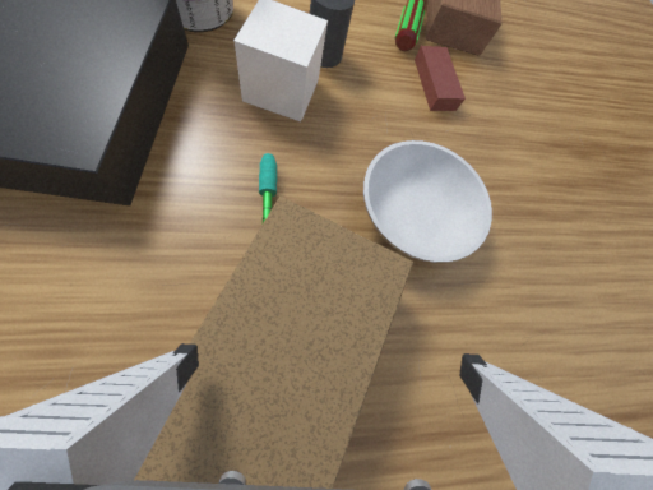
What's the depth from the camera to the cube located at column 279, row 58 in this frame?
19.0 centimetres
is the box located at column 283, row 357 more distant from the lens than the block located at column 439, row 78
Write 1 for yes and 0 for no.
0
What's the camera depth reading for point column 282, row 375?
13.3 centimetres
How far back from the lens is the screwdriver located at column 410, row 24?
26.8 centimetres
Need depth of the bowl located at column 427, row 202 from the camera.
22.4 centimetres
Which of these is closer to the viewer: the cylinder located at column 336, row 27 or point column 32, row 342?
Point column 32, row 342
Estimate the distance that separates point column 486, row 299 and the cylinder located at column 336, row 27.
23.6 centimetres
